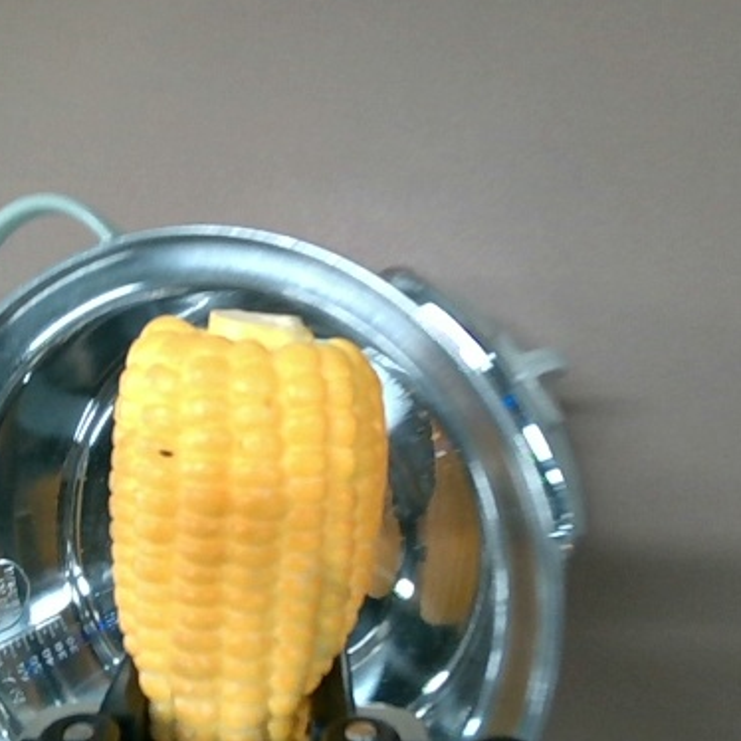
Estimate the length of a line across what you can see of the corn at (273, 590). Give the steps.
True size ≈ 4.3 cm
Opposite edges: (115, 590), (365, 590)
Size in pixels = 365 − 115 = 250 px
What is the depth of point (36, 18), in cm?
43.1
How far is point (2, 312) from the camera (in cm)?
27.4
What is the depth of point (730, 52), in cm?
33.2
